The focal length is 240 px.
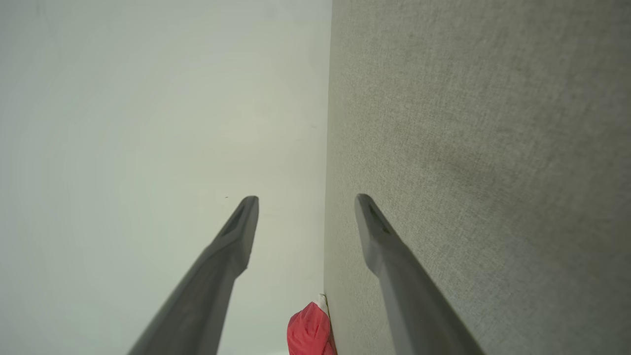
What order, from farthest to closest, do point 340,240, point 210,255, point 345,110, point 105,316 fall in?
1. point 105,316
2. point 340,240
3. point 345,110
4. point 210,255

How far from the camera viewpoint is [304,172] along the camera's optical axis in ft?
2.274

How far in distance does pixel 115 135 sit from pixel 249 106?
1.079ft

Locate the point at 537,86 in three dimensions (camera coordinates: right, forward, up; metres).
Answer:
(0.087, 0.091, 0.044)

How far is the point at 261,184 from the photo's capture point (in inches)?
27.38

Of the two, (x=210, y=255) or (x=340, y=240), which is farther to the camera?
(x=340, y=240)

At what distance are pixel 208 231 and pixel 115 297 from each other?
471mm

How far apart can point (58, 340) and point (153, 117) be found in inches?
40.22

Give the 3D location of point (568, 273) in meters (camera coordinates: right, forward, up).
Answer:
(0.100, 0.092, -0.030)

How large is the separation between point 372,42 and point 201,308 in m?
0.231

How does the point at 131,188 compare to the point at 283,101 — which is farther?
the point at 131,188

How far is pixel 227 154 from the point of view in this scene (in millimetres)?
634

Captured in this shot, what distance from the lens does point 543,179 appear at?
9.5cm

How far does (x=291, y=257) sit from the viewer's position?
87.3cm

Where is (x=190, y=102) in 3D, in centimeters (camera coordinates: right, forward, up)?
(-29.4, 55.3, 22.1)

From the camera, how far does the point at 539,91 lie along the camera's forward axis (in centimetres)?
9.1

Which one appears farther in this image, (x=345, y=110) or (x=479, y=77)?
(x=345, y=110)

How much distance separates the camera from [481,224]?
4.94 inches

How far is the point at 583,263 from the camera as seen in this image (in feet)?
0.285

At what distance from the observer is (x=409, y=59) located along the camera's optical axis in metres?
0.160

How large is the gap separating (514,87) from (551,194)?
0.047 metres

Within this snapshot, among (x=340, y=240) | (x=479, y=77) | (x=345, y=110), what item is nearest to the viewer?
(x=479, y=77)

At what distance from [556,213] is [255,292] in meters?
0.921
